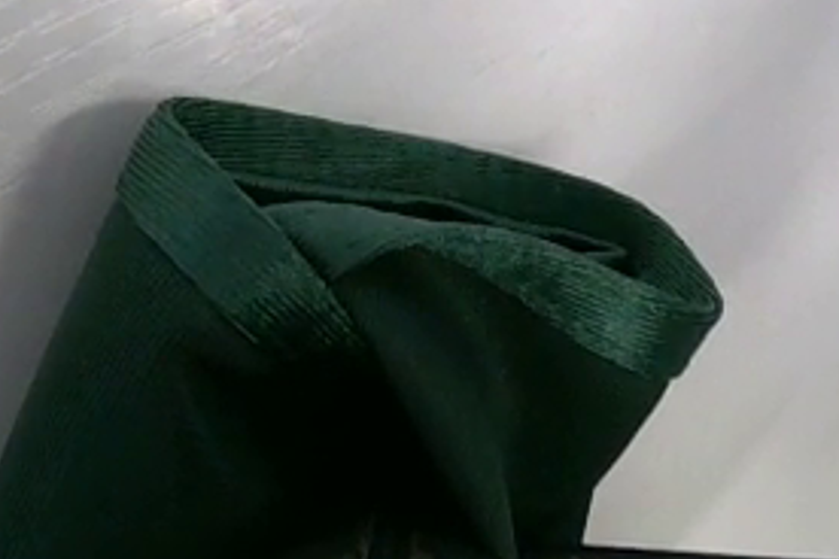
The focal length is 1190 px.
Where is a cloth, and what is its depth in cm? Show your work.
Position in the image: (329, 323)
Opposite edges: (51, 351), (536, 546)
Span in pixels = sqrt((536 - 51)^2 + (546 - 351)^2) = 523 px
Actual span: about 5.2 cm
Distance = focal length * actual span / span in pixels = 1190 * 5.2 / 523 = 11.8 cm
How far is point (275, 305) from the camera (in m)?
0.108
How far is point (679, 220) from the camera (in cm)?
18.9
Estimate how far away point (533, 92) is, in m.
0.156
